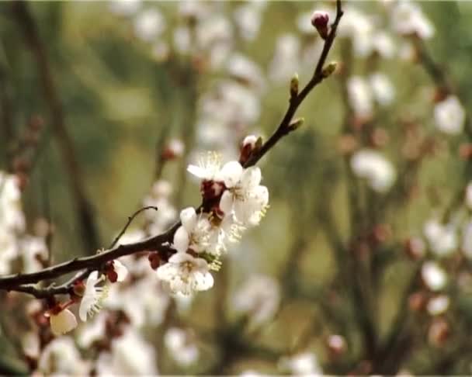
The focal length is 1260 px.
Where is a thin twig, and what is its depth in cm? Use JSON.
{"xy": [130, 223], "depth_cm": 43.5}
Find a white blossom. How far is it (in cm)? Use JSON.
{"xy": [244, 193], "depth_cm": 42.6}
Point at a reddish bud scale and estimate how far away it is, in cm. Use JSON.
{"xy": [321, 22], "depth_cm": 44.1}
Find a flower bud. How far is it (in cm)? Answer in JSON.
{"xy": [249, 147], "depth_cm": 43.2}
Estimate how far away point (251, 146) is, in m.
0.432
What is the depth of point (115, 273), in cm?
42.4
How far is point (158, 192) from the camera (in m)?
0.638
